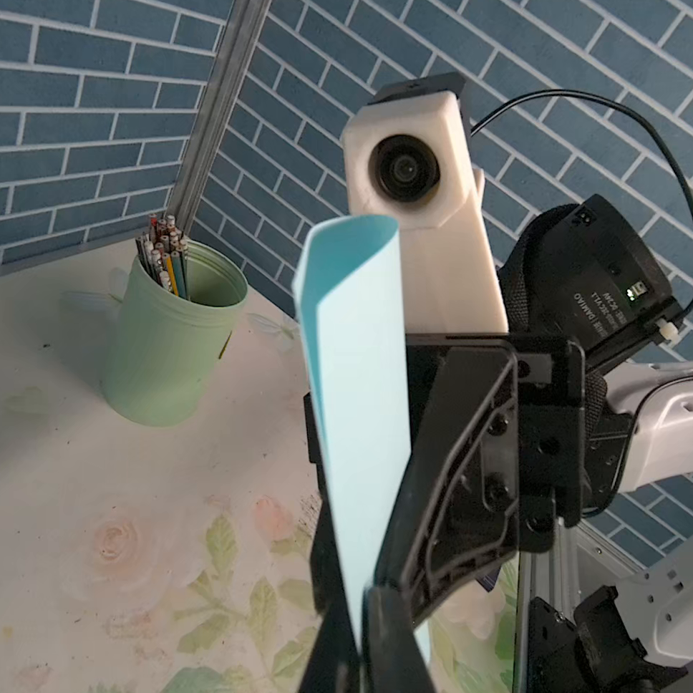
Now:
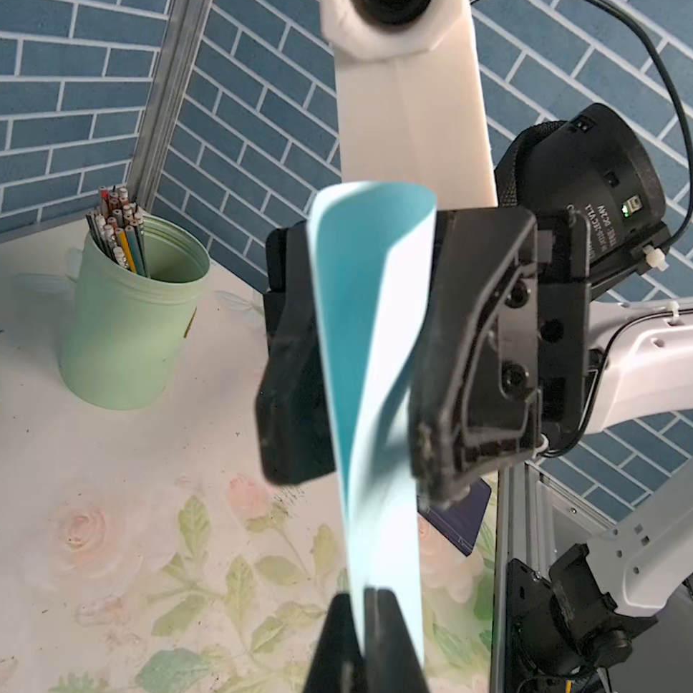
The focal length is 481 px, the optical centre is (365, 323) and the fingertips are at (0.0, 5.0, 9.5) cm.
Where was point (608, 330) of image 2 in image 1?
[636, 392]
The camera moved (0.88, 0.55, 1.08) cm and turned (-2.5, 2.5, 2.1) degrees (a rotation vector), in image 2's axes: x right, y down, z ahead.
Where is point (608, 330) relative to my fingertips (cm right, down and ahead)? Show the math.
In image 1: (636, 392)
Lens distortion: small, but non-square pixels can throw off triangulation
Depth: about 26.2 cm
Right of the camera = (x - centre x) * depth / focal length = (608 - 365) * 26.2 / 481 = 13.2 cm
Down from the camera = (y - centre y) * depth / focal length = (330 - 323) * 26.2 / 481 = 0.4 cm
From the fingertips = (right, down, depth) - fingertips = (13.2, 0.4, 26.2) - (0.0, 5.0, 9.5) = (13.2, -4.6, 16.7) cm
Would the fingertips close on that exact spot? no
